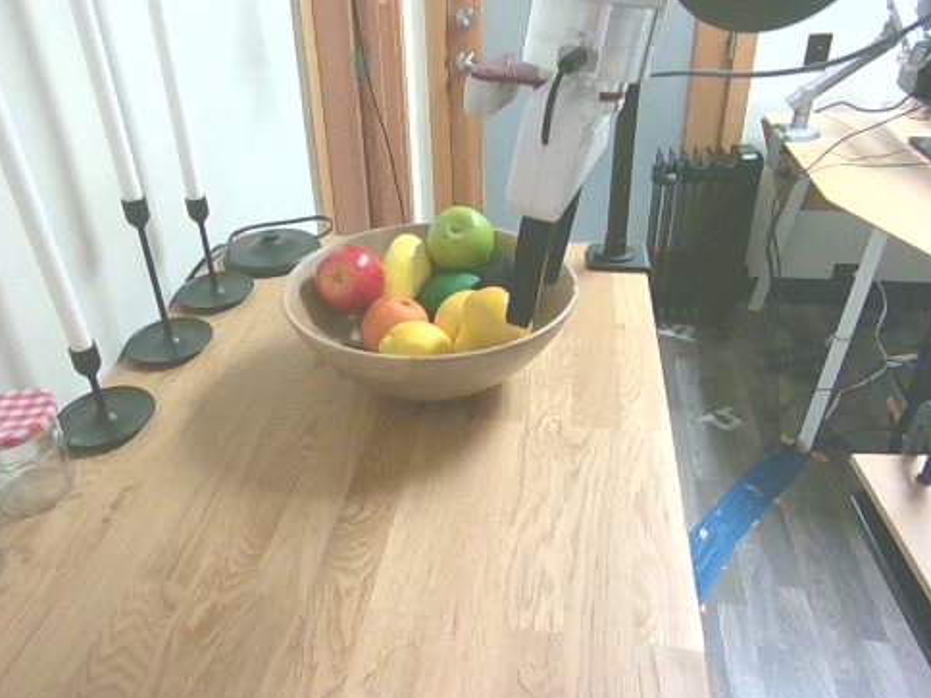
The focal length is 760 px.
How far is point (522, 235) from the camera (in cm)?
52.6
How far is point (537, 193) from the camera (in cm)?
46.7
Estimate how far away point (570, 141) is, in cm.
45.2
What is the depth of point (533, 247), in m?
0.528
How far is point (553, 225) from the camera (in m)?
0.517
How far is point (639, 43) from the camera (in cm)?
48.0
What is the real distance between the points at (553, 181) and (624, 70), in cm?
9.3
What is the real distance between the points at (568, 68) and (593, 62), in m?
0.045
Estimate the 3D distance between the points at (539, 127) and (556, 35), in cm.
7.3
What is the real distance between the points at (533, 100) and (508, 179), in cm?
4.9
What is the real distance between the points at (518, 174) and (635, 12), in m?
0.123
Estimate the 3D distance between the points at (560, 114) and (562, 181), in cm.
4.0
